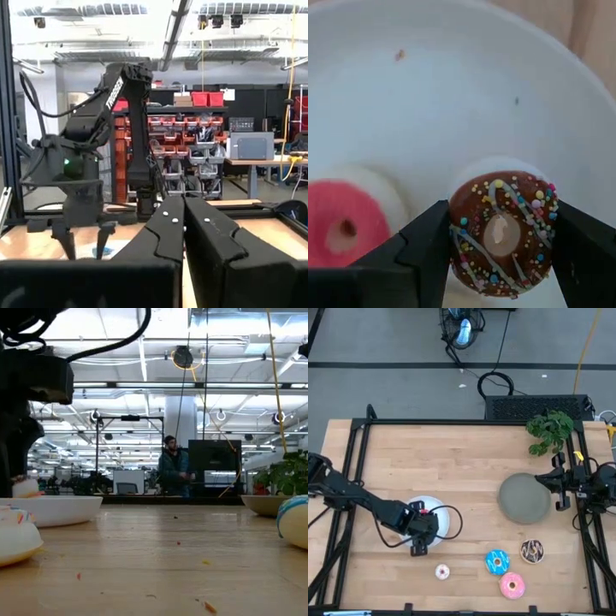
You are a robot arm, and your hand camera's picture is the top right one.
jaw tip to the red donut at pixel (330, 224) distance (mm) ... 64
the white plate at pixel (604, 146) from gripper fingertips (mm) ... 50
